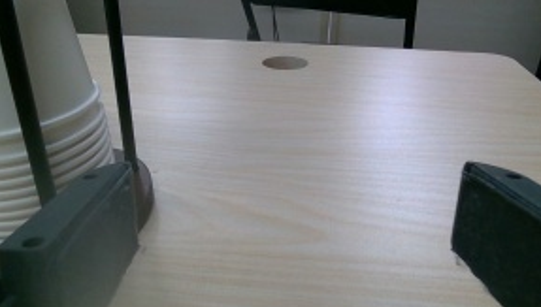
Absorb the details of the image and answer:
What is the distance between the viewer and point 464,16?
1415mm

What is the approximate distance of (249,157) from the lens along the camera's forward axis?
0.873 feet

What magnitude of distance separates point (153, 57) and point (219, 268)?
333 millimetres

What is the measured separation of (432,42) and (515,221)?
156.0 centimetres

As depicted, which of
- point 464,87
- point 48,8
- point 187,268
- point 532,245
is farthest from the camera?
point 464,87

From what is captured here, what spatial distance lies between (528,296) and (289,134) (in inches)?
9.01

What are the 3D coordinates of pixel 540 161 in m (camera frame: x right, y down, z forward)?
(0.173, 0.005, 0.266)

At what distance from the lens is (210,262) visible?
7.20 inches

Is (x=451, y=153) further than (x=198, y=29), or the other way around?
(x=198, y=29)

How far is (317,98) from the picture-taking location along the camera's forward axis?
0.352 metres

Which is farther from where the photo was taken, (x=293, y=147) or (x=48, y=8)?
(x=293, y=147)

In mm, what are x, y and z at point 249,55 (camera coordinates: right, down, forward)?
(-24, -111, 467)

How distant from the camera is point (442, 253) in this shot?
0.624 feet

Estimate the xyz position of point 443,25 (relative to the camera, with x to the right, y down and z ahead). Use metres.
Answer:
(0.603, -0.447, 1.443)

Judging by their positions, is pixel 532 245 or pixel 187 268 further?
pixel 187 268

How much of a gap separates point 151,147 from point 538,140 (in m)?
0.269

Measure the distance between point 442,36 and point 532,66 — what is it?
326 mm

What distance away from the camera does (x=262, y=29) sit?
61.04 inches

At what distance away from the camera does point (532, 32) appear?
139.5cm

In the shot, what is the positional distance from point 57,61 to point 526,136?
0.985ft

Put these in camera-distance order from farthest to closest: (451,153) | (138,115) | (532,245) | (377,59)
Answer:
(377,59), (138,115), (451,153), (532,245)

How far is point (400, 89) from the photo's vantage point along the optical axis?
37.5 centimetres

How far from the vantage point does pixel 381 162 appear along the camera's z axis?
26.2 cm
